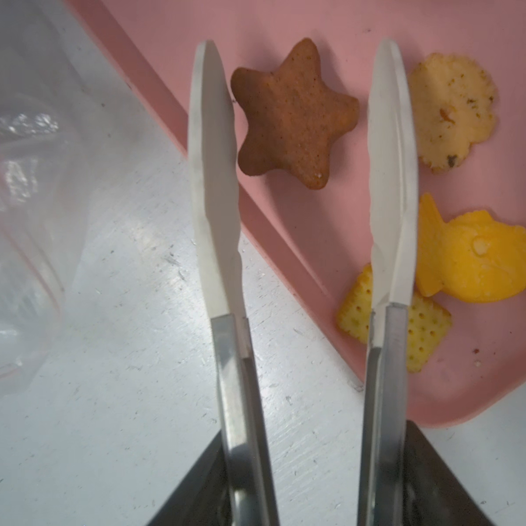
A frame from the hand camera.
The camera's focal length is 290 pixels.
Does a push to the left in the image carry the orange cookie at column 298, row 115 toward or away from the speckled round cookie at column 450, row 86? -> away from
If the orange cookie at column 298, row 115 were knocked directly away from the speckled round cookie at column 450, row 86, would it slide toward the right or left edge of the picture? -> left
